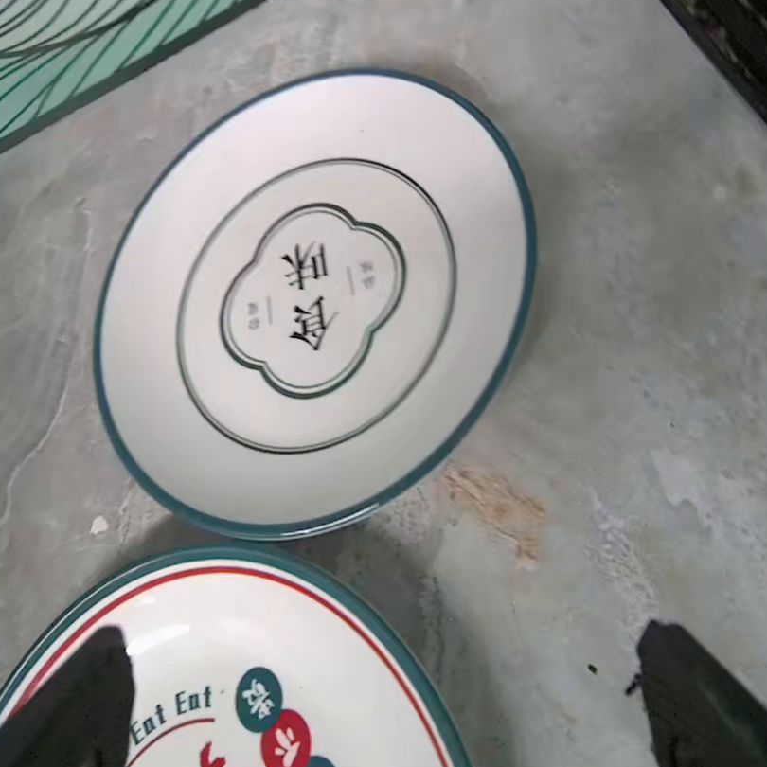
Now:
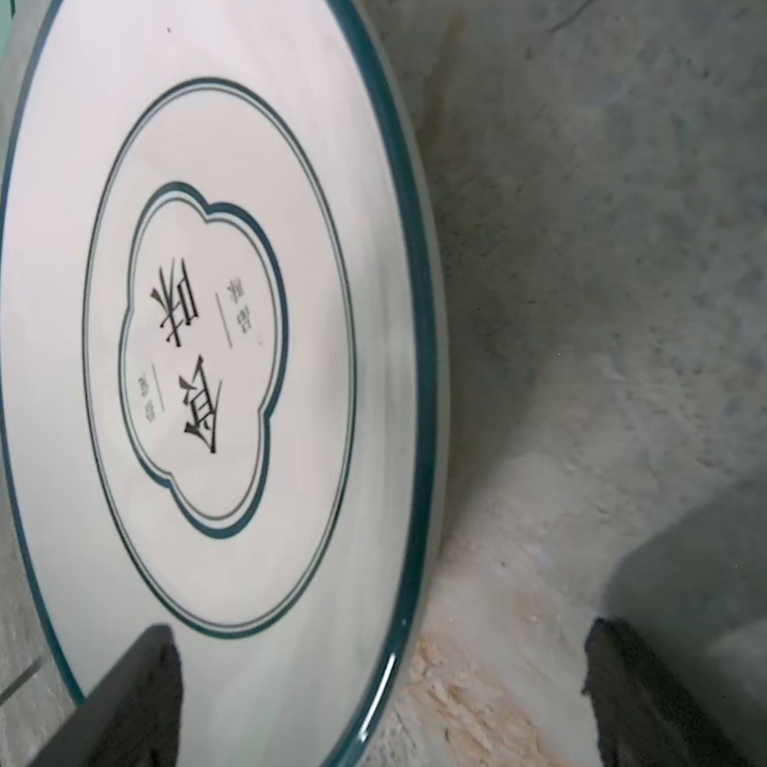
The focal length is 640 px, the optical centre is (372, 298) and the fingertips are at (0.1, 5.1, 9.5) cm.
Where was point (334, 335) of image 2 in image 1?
[435, 304]
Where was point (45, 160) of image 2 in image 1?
[218, 158]
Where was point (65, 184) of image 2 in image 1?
[223, 177]
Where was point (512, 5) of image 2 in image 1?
[571, 194]
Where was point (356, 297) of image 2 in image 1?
[462, 288]
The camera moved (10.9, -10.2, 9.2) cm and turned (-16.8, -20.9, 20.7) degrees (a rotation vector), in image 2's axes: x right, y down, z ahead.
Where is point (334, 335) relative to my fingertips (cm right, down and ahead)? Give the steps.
Same point in image 1: (435, 304)
Lens distortion: small
Without the rotation = (435, 304) rotated by (16.8, 20.9, -20.7) degrees = (657, 29)
Disparity in x = 657 − 334 = 323 px
Pixels from centre = 657 − 372 = 285 px
Depth = (focal length × move right − pixels from centre × move ahead) / disparity = (640 × 10.9 − 285 × 9.2) / 323 = (6976 − 2622) / 323 = 4354 / 323 = 13.5 cm
Right of the camera = (x − centre x) × depth / focal length = (334 − 372) × 13.5 / 640 = -0.8 cm
Down from the camera = (y − centre y) × depth / focal length = (335 − 298) × 13.5 / 640 = 0.8 cm
Offset = (right, down, depth) − fingertips = (-0.8, 0.8, 13.5) − (0.1, 5.1, 9.5) = (-0.9, -4.3, 4.0) cm
If I closed now, would that point be between the fingertips? no
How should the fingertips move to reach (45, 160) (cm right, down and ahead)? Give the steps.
Same point in image 1: (218, 158)
Lens distortion: small
Without the rotation = (218, 158) rotated by (16.8, 20.9, -20.7) degrees = (370, -19)
Disparity in x = 370 − 45 = 325 px
Pixels from centre = 370 − 372 = -2 px
Depth = (focal length × move right − pixels from centre × move ahead) / disparity = (640 × 10.9 − (-2) × 9.2) / 325 = (6976 − (-18.4)) / 325 = 6994.4 / 325 = 21.5 cm
Right of the camera ≈ -11.0 cm
Down from the camera ≈ -4.3 cm
Offset = (right, down, depth) − fingertips = (-11.0, -4.3, 21.5) − (0.1, 5.1, 9.5) = (-11.1, -9.4, 12.0) cm
If I closed now, would that point be between the fingertips? no
